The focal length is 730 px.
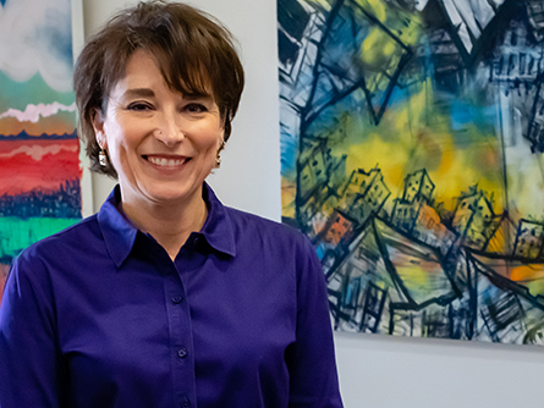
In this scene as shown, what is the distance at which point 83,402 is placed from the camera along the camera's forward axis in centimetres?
102

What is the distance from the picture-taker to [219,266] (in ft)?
3.67

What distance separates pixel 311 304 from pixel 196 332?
0.66ft

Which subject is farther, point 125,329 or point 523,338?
point 523,338

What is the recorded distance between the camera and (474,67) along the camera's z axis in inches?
69.2

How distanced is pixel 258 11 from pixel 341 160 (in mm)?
449

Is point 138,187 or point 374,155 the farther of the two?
point 374,155

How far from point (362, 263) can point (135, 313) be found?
36.4 inches

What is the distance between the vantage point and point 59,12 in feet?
6.45

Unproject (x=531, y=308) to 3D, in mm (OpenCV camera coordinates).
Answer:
(625, 253, 1784)

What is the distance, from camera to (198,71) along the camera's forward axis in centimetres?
105

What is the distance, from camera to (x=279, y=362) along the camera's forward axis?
3.56ft

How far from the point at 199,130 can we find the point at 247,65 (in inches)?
35.9

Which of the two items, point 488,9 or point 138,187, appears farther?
point 488,9

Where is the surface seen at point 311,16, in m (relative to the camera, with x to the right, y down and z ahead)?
(0.10, -0.47, 1.84)

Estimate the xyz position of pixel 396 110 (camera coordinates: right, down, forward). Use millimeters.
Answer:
(304, -228, 1812)

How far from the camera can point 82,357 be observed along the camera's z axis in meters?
1.01

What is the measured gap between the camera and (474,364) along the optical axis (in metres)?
1.86

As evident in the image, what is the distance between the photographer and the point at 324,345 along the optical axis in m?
1.15

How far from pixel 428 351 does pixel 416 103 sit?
0.63 meters

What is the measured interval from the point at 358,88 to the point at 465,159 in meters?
0.31
